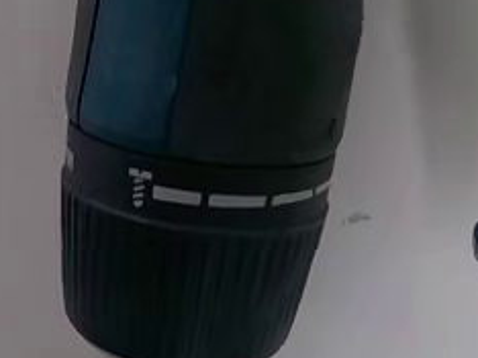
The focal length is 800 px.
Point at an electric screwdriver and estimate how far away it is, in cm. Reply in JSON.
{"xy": [235, 35], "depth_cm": 10.1}
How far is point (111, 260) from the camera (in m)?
0.114
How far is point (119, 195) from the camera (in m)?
0.111
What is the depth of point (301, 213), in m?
0.111
